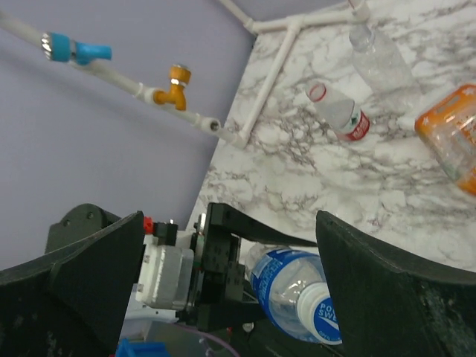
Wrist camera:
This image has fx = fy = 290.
If the rule is 'grab the blue-labelled bottle at [286, 278] unless it is farther from the camera than the plain bottle at [377, 59]', should the blue-labelled bottle at [286, 278] be grabbed?
Yes.
If I tell you to grab whichever is farther right in the image, which do you take, the plain bottle at [377, 59] or the blue-labelled bottle at [286, 278]?
The plain bottle.
To set a block down between the blue-labelled bottle at [286, 278] and the plain bottle at [377, 59] in the image, which side of the plain bottle at [377, 59] should it go on, left or right?
Left.
If the photo is revealed on screen with a downward wipe, which of the blue-labelled bottle at [286, 278] or the plain bottle at [377, 59] shows up first?
The plain bottle.
